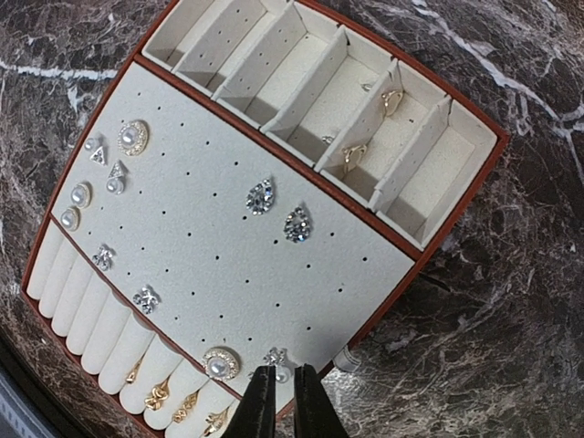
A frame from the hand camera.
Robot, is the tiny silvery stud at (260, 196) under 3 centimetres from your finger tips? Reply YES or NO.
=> NO
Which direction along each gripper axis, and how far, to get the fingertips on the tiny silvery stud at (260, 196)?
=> left 0.9 centimetres; up 4.7 centimetres; forward 4.2 centimetres
